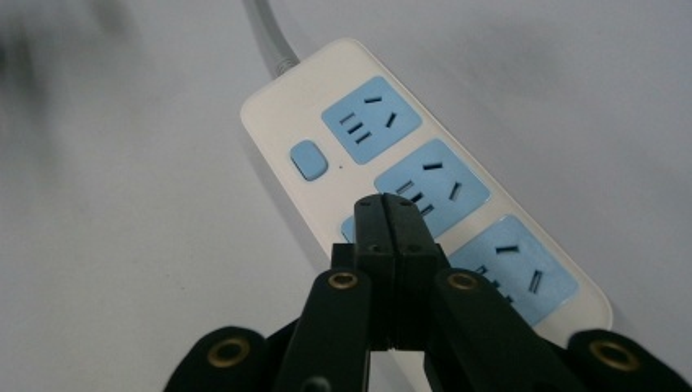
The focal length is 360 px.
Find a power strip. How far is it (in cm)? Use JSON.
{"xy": [351, 142], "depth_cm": 15.3}
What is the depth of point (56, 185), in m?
0.217
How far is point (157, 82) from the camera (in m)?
0.232
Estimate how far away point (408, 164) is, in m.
0.145
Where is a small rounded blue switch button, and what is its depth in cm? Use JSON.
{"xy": [309, 159], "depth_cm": 15.3}
